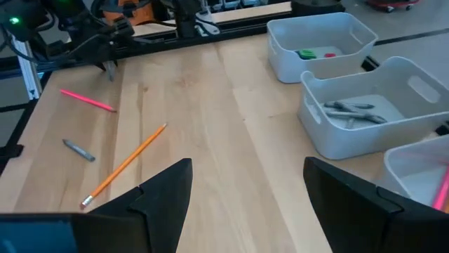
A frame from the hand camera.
Does the gripper move toward the grey crayon at x=74, y=147 when it travels right? Yes or no?
no

Given the fingertips' 10 centimeters straight-line range, does the orange pencil at x=127, y=161 lie in range? Yes or no?
no

